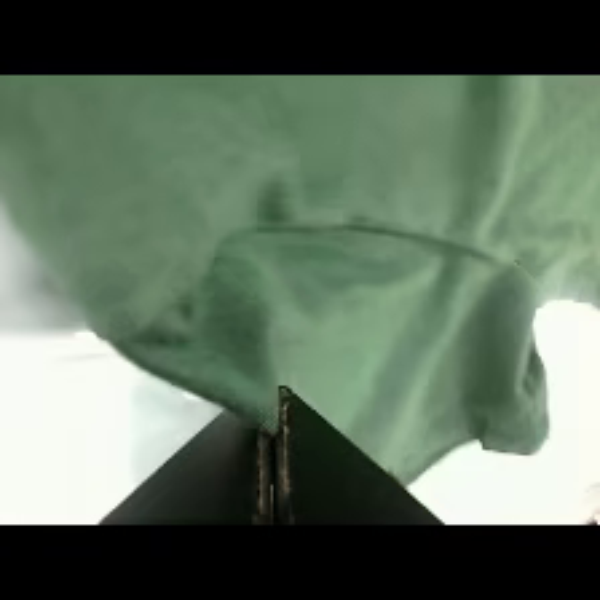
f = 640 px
[INFO] the point at (44, 467) observed depth (meters): 0.18
[INFO] spatial distance the point at (44, 467) to the point at (79, 491) (meters): 0.02
[INFO] the point at (33, 475) camera depth (meters): 0.18
[INFO] the point at (70, 429) vs the point at (25, 231) closest: point at (25, 231)
[INFO] the point at (79, 491) depth (from camera) (meters): 0.19
